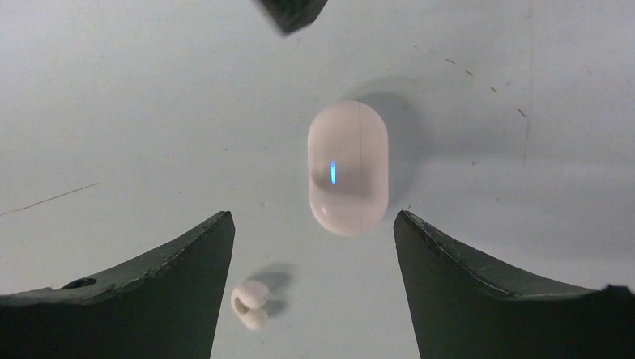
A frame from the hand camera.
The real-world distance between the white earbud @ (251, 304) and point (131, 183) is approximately 96 millimeters.
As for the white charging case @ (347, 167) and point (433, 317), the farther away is the white charging case @ (347, 167).
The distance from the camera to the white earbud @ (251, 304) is 192 millimeters.
